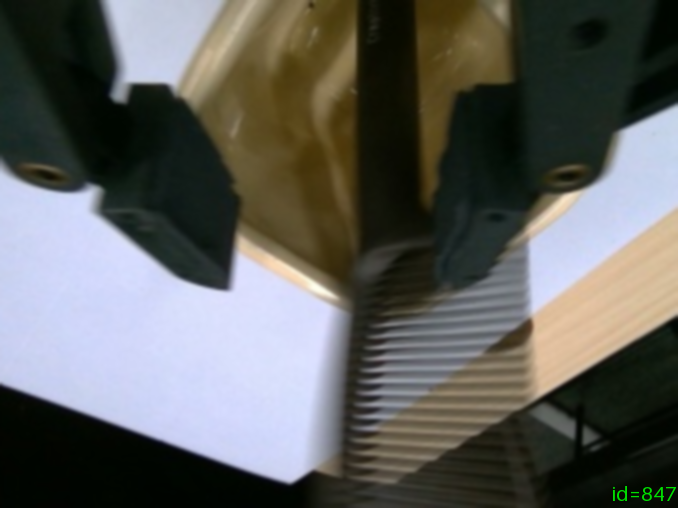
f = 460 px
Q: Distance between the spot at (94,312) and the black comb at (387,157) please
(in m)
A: 0.268
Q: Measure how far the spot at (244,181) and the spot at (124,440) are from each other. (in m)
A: 1.025
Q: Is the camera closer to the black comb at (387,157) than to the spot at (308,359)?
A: yep
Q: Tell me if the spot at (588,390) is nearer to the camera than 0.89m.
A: nope
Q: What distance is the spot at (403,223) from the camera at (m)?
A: 0.096
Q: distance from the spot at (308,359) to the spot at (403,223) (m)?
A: 0.237
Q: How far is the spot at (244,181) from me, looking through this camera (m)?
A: 0.129
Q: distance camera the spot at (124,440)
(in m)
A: 0.972
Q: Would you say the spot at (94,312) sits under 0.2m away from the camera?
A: nope
